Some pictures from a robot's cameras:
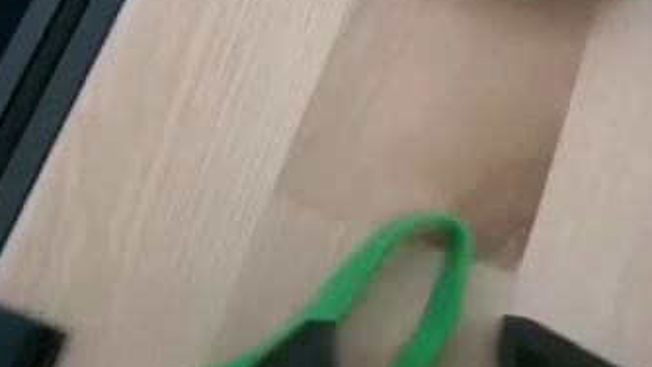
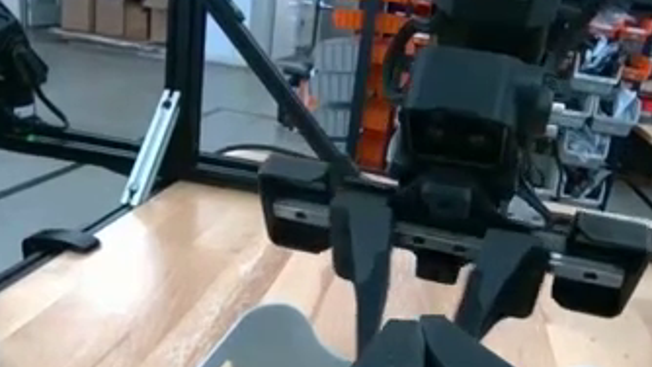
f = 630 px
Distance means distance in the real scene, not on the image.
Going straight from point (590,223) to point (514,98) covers 6 cm.
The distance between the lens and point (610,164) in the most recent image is 213 cm.
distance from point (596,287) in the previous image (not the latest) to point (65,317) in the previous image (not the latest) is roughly 8 cm
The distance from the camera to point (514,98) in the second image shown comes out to 27 cm.
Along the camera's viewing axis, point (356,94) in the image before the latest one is 10 cm out.
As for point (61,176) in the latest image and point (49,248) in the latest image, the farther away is point (61,176) in the latest image.
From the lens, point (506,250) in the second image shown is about 26 cm away.
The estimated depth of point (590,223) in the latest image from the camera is 27 cm.
